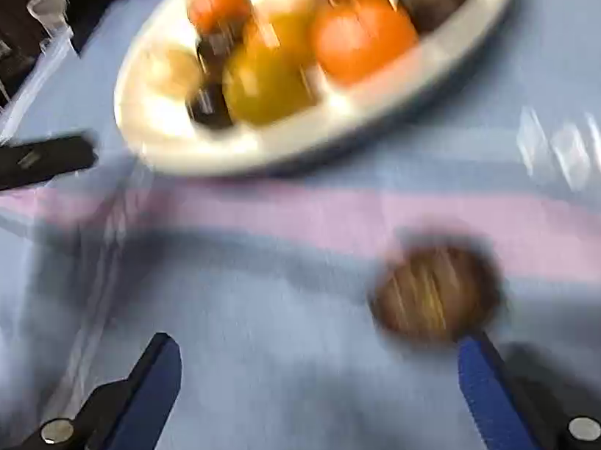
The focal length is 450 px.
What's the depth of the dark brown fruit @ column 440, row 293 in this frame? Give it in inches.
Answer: roughly 5.3 inches
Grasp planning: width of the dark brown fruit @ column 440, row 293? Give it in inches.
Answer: roughly 1.7 inches
